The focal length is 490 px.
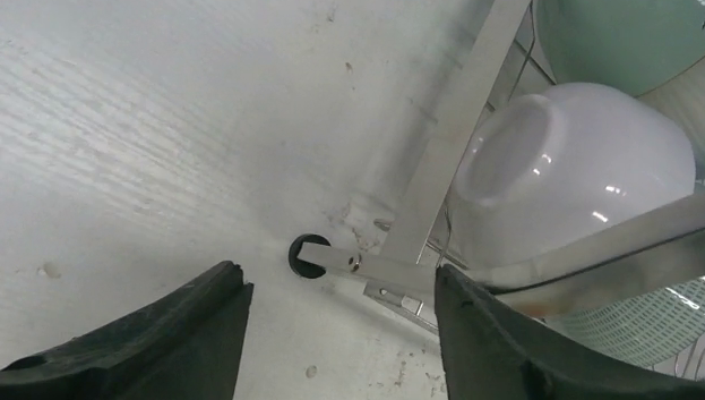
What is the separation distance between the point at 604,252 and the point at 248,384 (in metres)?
0.191

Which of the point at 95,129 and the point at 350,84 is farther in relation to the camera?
the point at 350,84

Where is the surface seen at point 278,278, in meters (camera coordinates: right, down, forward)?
(-0.038, 0.041, 0.254)

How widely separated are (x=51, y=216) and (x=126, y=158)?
0.127ft

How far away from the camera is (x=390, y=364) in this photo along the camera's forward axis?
0.952ft

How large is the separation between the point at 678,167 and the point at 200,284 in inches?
7.22

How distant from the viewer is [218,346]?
0.120 m

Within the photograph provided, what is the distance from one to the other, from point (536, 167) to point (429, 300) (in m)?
0.070

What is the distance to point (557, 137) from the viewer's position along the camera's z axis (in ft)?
0.643

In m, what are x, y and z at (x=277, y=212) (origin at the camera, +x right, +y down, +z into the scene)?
(-0.038, 0.007, 0.253)

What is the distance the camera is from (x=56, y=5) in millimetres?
203

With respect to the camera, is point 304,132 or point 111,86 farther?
point 304,132

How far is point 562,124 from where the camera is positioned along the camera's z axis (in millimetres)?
198

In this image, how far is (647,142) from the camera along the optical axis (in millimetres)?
191

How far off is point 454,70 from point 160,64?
0.579 ft

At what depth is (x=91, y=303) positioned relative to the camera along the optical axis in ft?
0.690

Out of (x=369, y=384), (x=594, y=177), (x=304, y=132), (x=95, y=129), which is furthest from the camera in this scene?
(x=369, y=384)

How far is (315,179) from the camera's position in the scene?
10.38 inches

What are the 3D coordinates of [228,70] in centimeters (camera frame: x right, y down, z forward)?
(-6.0, -6.2, 23.9)

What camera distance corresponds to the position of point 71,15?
0.206 metres

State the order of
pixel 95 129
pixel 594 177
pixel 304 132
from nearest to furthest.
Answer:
pixel 594 177, pixel 95 129, pixel 304 132

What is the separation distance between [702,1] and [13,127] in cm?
28.8
